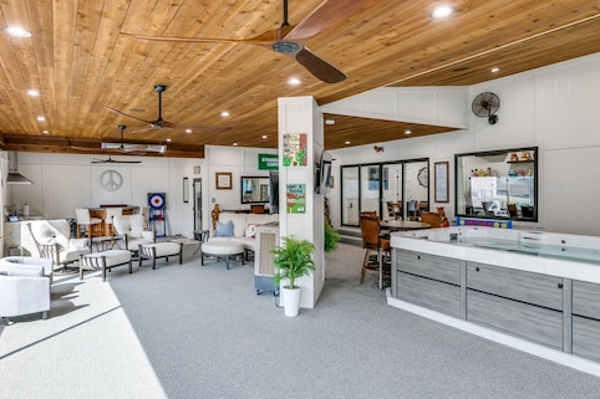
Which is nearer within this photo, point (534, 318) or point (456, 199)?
point (534, 318)

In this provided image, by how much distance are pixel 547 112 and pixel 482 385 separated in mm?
4578

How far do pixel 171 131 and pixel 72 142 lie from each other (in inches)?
117

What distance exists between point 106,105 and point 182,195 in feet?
22.1

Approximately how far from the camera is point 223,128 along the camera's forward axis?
17.9ft

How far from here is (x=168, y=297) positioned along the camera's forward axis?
526 centimetres

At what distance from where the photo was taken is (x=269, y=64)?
3576 mm

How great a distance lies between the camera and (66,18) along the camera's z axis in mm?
2555

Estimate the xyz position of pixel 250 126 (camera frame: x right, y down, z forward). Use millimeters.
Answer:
(-961, -1431, 7241)

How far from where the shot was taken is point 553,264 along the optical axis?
3.36 metres

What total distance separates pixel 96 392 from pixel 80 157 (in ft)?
30.0

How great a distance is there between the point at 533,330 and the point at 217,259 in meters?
5.78

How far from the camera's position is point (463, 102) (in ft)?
22.3

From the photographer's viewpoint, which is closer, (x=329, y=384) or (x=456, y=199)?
(x=329, y=384)

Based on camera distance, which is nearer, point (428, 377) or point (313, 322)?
point (428, 377)

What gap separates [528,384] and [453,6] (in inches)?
112

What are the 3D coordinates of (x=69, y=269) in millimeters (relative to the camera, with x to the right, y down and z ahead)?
(-4415, 1324, 7138)

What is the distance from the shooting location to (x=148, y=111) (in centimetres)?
583

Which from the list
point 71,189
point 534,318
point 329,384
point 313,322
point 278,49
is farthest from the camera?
point 71,189

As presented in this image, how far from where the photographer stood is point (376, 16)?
8.68 ft

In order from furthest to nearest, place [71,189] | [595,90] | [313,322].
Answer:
[71,189], [595,90], [313,322]

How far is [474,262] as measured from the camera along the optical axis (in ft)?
13.0

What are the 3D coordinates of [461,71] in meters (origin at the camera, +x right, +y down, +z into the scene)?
(2.35, -1.88, 5.48)
